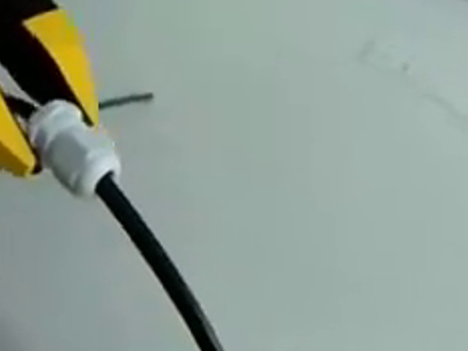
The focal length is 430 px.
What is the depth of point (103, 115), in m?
0.405
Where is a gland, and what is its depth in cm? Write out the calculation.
Pixel: (81, 161)
Edges: (52, 173), (93, 129)
Size in pixels = √((93 - 52)² + (173 - 129)²) = 60 px
Actual size ≈ 1.7 cm
Depth = focal length · actual size / size in pixels = 430 · 1.7 / 60 = 12.2 cm
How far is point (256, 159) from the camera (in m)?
0.387
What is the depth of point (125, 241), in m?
0.311
